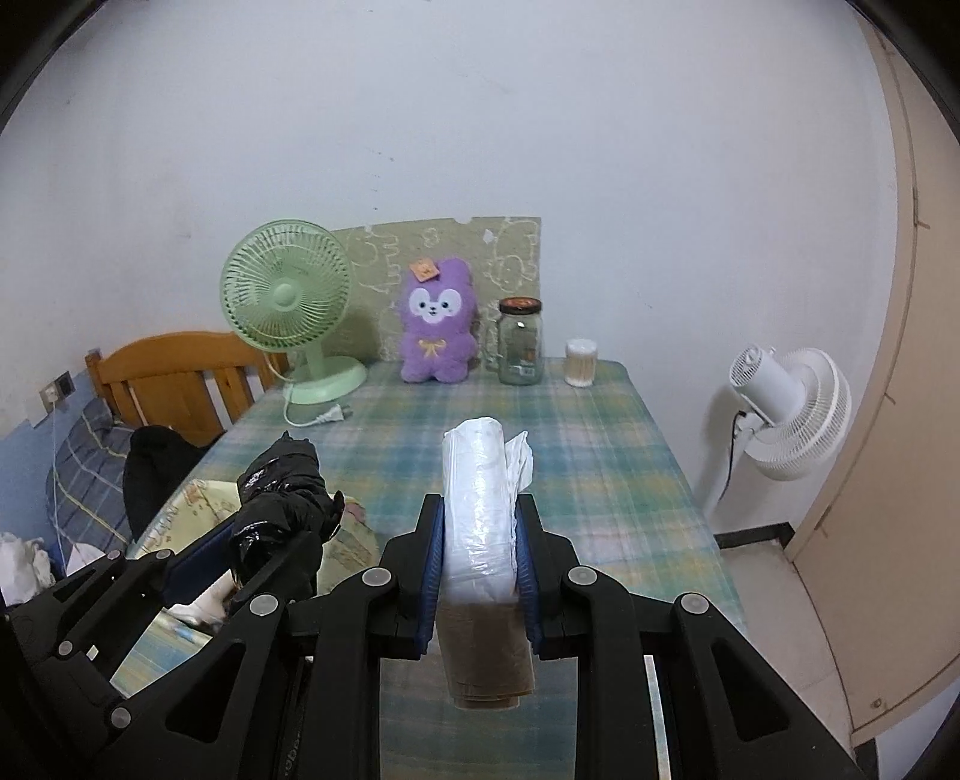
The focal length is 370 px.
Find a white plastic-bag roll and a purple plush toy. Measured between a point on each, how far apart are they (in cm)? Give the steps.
White plastic-bag roll: at (488, 665), depth ≈ 8.8 cm
Purple plush toy: at (438, 309), depth ≈ 60.9 cm
Offset across the image ≈ 25.6 cm
Depth offset = 60.9 - 8.8 = 52.1 cm
Straight-line distance = sqrt(offset across the image^2 + depth offset^2) = sqrt(25.6^2 + 52.1^2) = 58.0 cm
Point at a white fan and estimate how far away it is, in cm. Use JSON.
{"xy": [781, 440], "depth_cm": 53.2}
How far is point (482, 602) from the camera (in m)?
0.09
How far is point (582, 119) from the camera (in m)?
0.48
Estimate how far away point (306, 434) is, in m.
0.53
